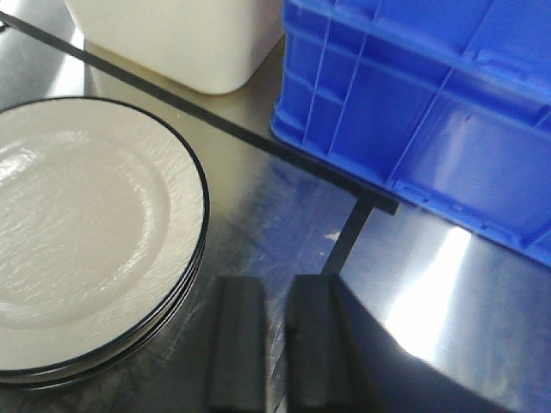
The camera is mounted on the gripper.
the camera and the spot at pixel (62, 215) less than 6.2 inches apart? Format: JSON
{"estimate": false}
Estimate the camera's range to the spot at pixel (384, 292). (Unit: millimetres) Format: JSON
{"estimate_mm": 374}
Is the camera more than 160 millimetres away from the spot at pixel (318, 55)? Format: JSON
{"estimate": true}
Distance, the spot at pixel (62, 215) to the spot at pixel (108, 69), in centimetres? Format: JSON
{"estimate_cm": 22.1}
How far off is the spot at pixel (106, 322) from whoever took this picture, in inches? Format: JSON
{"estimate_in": 11.2}
